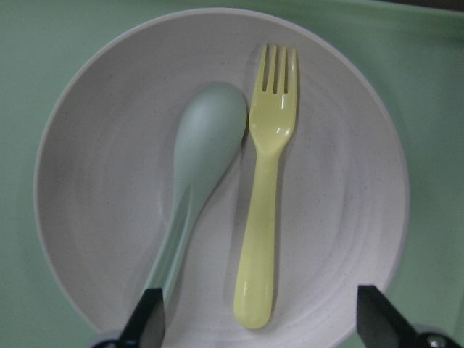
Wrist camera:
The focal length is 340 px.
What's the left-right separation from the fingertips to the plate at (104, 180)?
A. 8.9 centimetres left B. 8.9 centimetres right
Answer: A
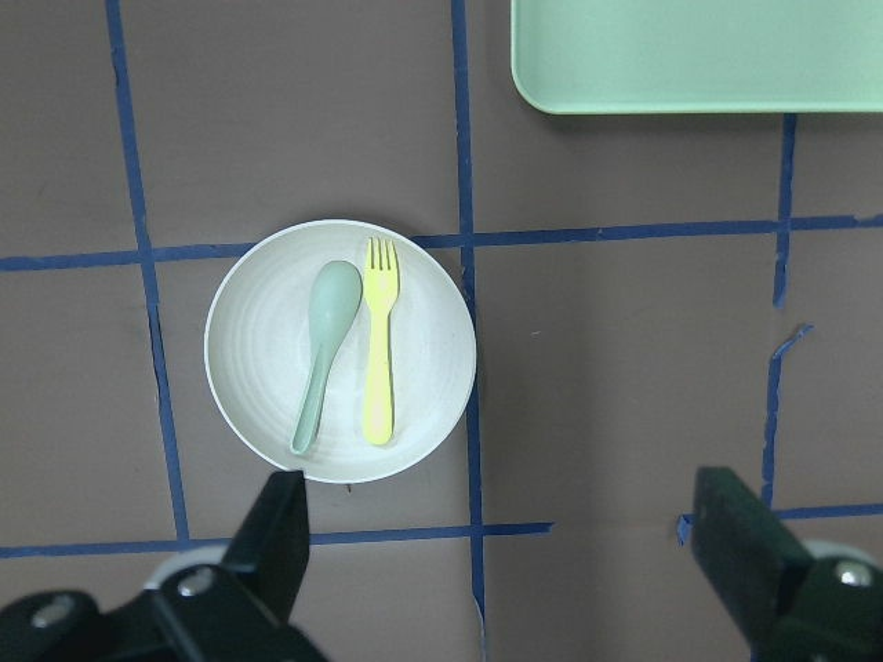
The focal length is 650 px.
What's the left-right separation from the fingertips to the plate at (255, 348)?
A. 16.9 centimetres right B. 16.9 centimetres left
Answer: B
